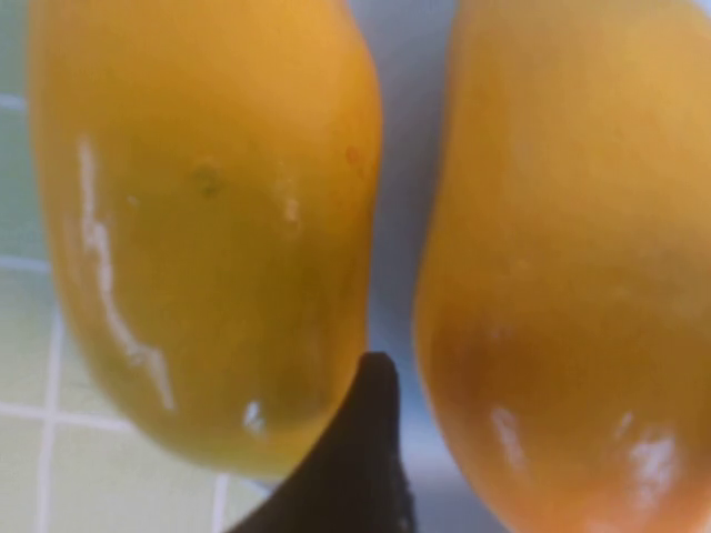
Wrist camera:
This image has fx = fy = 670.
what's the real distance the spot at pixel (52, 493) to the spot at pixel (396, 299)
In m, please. 0.115 m.
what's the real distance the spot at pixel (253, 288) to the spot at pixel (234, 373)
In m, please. 0.016 m.
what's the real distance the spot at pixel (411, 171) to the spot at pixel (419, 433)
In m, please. 0.069 m.
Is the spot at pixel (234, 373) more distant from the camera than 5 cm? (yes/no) Yes.
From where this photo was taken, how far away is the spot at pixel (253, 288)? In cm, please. 11.7 cm.
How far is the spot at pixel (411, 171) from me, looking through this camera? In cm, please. 16.9 cm.
